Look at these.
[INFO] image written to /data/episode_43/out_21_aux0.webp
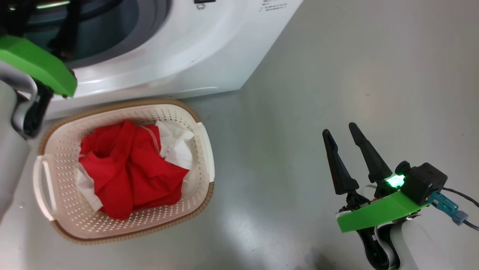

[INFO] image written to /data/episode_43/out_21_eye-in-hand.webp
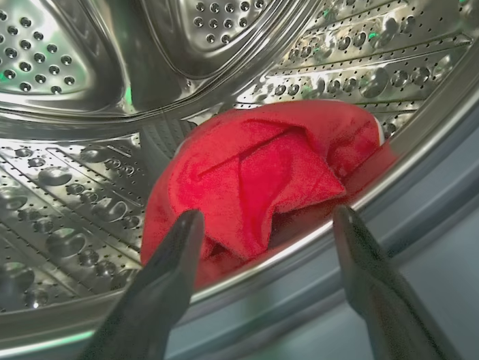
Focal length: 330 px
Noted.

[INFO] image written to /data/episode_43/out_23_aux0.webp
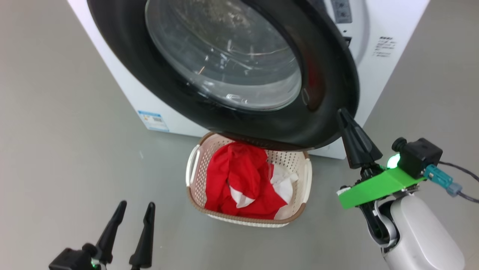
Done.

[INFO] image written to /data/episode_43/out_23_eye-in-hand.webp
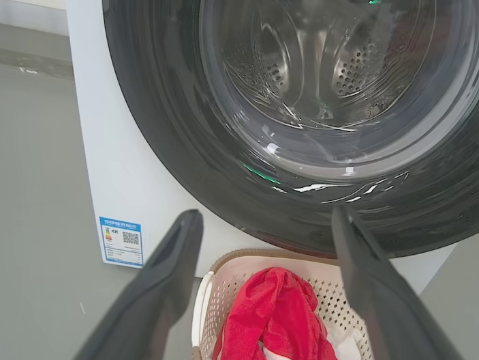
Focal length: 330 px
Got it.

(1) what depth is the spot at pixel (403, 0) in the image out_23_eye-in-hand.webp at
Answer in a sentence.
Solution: The depth of the spot at pixel (403, 0) in the image out_23_eye-in-hand.webp is 35.7 centimeters.
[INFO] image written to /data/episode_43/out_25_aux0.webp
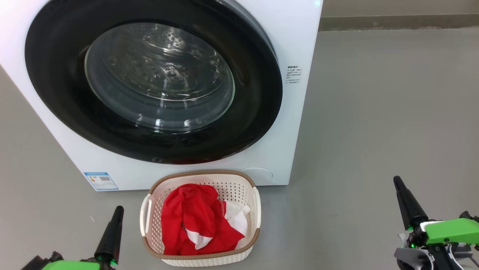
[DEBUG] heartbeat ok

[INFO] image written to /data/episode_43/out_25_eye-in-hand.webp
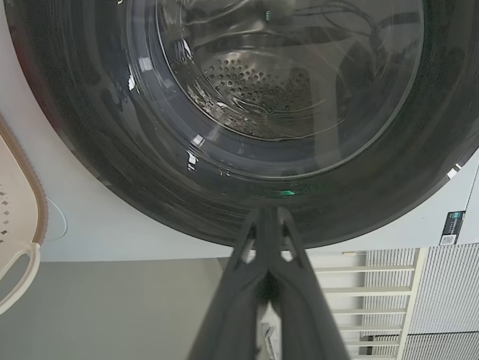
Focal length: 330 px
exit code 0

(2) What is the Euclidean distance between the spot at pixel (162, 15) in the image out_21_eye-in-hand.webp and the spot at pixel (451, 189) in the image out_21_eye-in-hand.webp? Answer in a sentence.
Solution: The spot at pixel (451, 189) in the image out_21_eye-in-hand.webp lies at a distance from the spot at pixel (162, 15) in the image out_21_eye-in-hand.webp of about 32.6 centimeters.
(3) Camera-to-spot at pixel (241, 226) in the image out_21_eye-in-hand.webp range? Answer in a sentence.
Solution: The spot at pixel (241, 226) in the image out_21_eye-in-hand.webp sits 12.8 centimeters from the camera.
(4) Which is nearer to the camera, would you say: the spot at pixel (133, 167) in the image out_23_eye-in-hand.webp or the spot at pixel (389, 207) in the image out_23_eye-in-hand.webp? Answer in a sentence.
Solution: Of the spot at pixel (133, 167) in the image out_23_eye-in-hand.webp and the spot at pixel (389, 207) in the image out_23_eye-in-hand.webp, the shallower in depth is the spot at pixel (389, 207) in the image out_23_eye-in-hand.webp.
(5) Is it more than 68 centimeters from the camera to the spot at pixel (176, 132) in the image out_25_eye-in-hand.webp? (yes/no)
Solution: no
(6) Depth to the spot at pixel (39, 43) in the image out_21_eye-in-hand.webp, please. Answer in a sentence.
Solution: Looking through the camera, the spot at pixel (39, 43) in the image out_21_eye-in-hand.webp is about 32.5 centimeters away.
